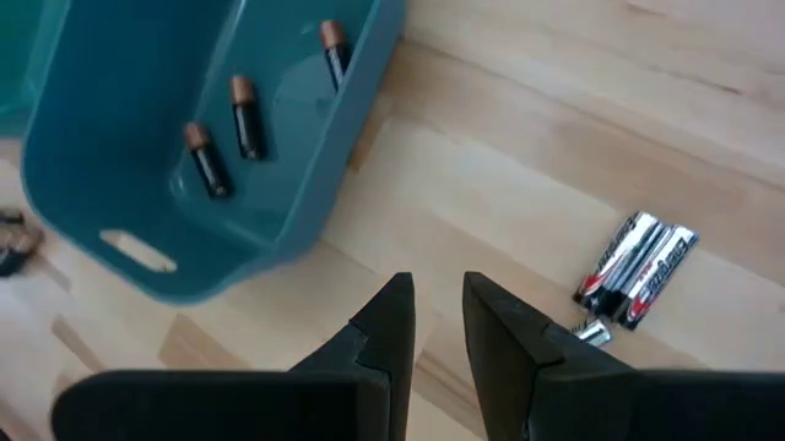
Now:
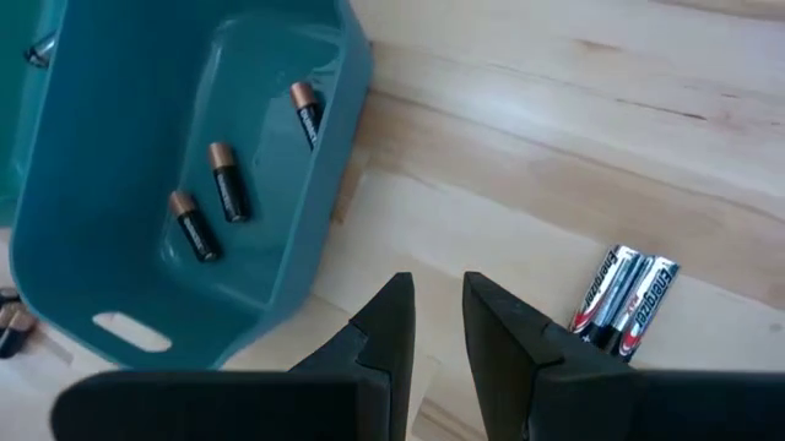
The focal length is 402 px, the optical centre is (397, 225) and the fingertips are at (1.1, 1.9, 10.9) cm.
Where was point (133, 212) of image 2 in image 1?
[146, 138]
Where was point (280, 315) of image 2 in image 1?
[286, 255]
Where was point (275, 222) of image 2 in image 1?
[289, 164]
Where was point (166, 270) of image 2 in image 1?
[173, 200]
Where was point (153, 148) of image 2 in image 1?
[173, 76]
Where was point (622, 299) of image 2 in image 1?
[635, 266]
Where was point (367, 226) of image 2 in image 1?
[384, 175]
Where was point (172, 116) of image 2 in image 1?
[194, 46]
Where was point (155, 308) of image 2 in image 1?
[160, 233]
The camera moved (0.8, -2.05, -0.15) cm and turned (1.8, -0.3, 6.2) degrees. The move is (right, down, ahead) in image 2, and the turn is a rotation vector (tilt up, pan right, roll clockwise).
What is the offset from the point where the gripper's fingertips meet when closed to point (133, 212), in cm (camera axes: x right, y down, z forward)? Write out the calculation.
Match in image 1: (146, 138)
Lens distortion: small
Without the rotation = (146, 138) rotated by (-1.8, 0.3, -6.2) degrees = (143, 179)
Disparity in y = 179 - 212 = -33 px
Pixels from centre = 179 - 225 = -46 px
Depth = (focal length * move down - pixels from centre * move ahead) / disparity = (402 * (-2.05) - (-46) * (-0.15)) / (-33) = (-824.1 - 6.9) / (-33) = -831 / (-33) = 25.2 cm
Right of the camera ≈ -16.8 cm
Down from the camera ≈ -0.8 cm
Offset = (right, down, depth) - fingertips = (-16.8, -0.8, 25.2) - (1.1, 1.9, 10.9) = (-17.9, -2.7, 14.3) cm
Would closing now pinch that exact spot? no
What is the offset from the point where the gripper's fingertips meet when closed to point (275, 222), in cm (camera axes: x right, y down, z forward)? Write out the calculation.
Match in image 1: (289, 164)
Lens distortion: small
Without the rotation = (289, 164) rotated by (-1.8, 0.3, -6.2) degrees = (286, 189)
Disparity in y = 189 - 222 = -33 px
Pixels from centre = 189 - 225 = -36 px
Depth = (focal length * move down - pixels from centre * move ahead) / disparity = (402 * (-2.05) - (-36) * (-0.15)) / (-33) = (-824.1 - 5.4) / (-33) = -829.5 / (-33) = 25.1 cm
Right of the camera = (x - centre x) * depth / focal length = (275 - 397) * 25.1 / 402 = -7.6 cm
Down from the camera = (y - centre y) * depth / focal length = (222 - 225) * 25.1 / 402 = -0.2 cm
Offset = (right, down, depth) - fingertips = (-7.6, -0.2, 25.1) - (1.1, 1.9, 10.9) = (-8.7, -2.1, 14.2) cm
Would closing now pinch that exact spot? no
